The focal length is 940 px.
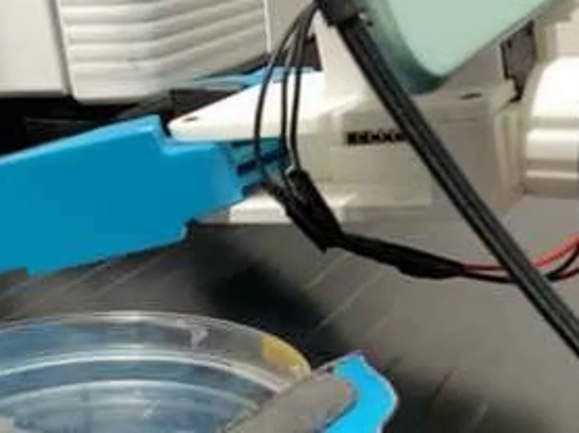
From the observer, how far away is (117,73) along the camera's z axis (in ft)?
1.40

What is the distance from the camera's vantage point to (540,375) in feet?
0.72

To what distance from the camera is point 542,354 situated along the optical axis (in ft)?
0.76

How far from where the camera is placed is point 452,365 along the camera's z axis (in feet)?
0.75

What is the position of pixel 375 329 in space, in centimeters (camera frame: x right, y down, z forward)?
(2.3, 3.1, 25.1)

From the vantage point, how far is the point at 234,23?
0.49 m

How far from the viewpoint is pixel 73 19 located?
1.382ft

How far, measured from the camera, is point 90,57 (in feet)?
1.40

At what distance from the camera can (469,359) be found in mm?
231

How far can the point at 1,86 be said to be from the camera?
0.44 m
